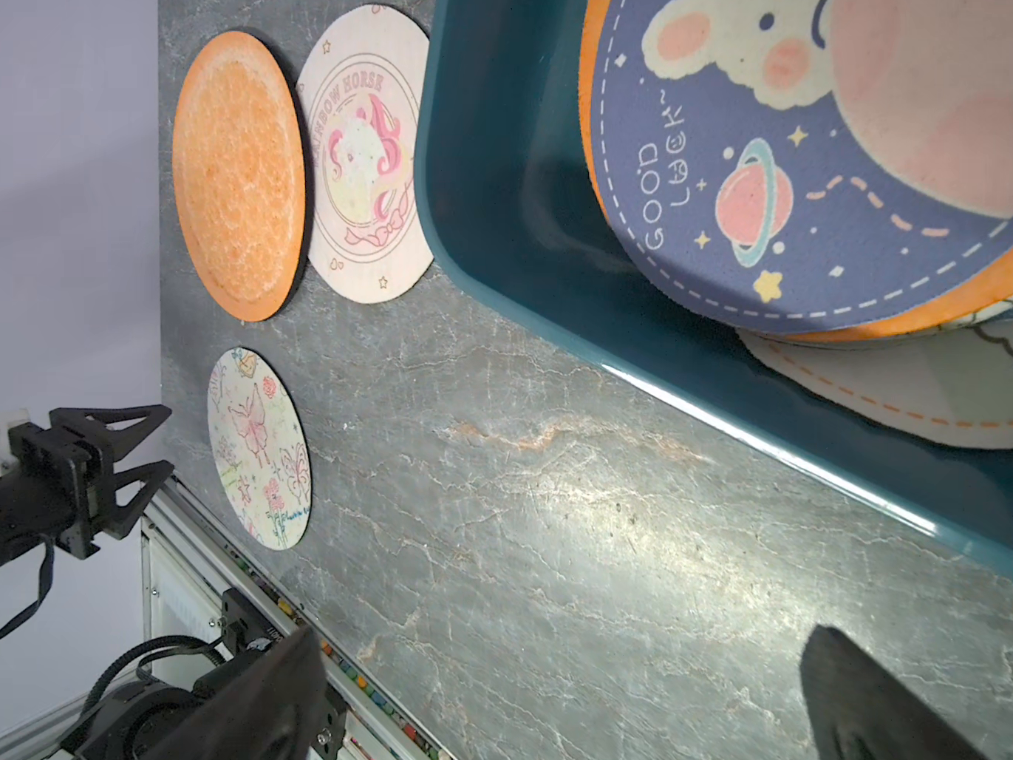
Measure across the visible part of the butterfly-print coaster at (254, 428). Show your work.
Real size ~ 18.1 cm
Edge pixels: (229, 351), (288, 547)
Apparent size = sqrt((288 - 229)**2 + (547 - 351)**2) = 205 px
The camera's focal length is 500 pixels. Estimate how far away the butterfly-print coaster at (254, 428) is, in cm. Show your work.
Depth = focal length * real size / apparent size = 500 * 18.1 / 205 = 44.1 cm
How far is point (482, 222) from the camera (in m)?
0.240
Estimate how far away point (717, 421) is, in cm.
16.6
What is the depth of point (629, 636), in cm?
28.0
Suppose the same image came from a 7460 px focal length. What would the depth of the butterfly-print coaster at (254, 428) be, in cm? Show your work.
Depth = focal length * real size / apparent size = 7460 * 18.1 / 205 = 658.7 cm
